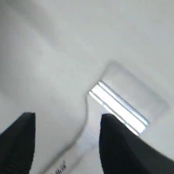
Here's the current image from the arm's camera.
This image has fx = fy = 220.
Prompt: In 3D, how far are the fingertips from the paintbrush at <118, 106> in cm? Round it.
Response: 21 centimetres

